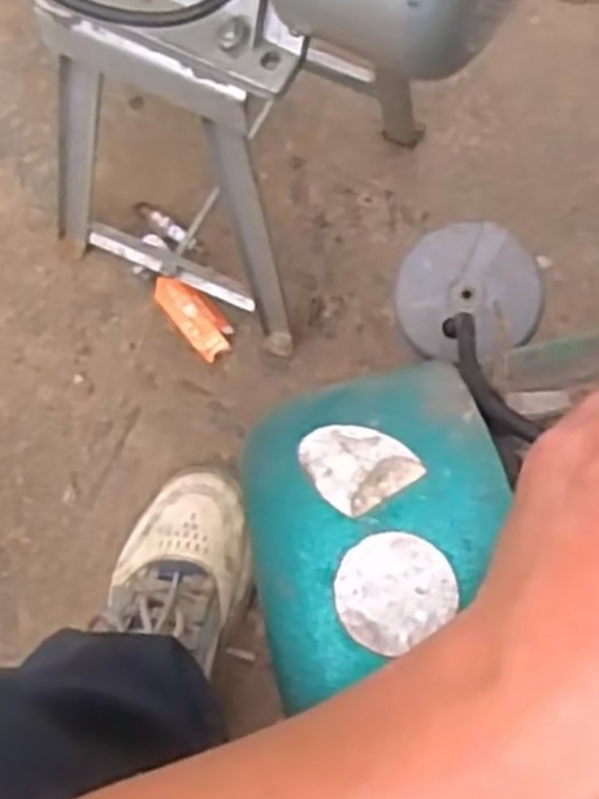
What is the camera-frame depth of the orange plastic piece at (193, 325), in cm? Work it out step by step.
Edges: (158, 276), (225, 354)
Actual size across the view ≈ 8.9 cm
Size in pixels = √((225 − 158)² + (354 − 276)²) = 103 px
Focal length ≈ 970 px
Depth = focal length × actual size / size in pixels = 970 × 8.9 / 103 = 83.8 cm
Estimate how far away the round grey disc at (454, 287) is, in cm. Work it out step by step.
Edges: (393, 291), (544, 291)
Actual size across the view ≈ 5.6 cm
Size in pixels = 544 − 393 = 151 px
Depth = focal length × actual size / size in pixels = 970 × 5.6 / 151 = 36.0 cm
